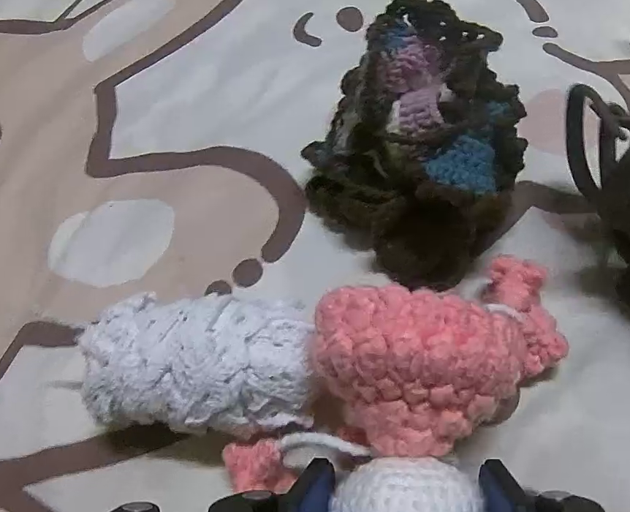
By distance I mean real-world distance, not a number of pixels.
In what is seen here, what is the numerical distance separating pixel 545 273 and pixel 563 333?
0.077 ft

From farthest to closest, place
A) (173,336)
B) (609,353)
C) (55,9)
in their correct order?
(55,9) → (609,353) → (173,336)

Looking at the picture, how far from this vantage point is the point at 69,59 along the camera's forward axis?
12.33 inches

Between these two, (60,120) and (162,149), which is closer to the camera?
(162,149)

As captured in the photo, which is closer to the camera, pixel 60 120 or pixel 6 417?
pixel 6 417

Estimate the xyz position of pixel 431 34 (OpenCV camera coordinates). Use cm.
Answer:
(3.9, -8.1, 18.2)

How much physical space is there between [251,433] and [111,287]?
0.10 m

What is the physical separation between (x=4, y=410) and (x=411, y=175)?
0.18 m

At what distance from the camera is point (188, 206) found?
0.23 metres

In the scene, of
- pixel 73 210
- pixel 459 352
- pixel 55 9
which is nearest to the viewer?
pixel 459 352

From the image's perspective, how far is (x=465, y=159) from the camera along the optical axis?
0.572 feet

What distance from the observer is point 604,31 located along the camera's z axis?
0.904 feet

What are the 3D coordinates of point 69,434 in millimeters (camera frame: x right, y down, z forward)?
(-96, 63, 185)

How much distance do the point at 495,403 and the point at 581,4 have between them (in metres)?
0.28

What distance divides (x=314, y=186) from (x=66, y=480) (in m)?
0.15

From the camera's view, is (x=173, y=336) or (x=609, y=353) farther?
(x=609, y=353)

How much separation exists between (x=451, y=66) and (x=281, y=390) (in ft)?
0.40

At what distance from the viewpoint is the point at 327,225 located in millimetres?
219

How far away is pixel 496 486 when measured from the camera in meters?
0.11

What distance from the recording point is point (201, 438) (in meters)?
0.18

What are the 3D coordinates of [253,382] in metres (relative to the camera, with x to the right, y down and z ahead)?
(-0.018, 0.035, 0.150)

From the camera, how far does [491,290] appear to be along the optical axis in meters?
0.18

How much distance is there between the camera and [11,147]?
280 millimetres
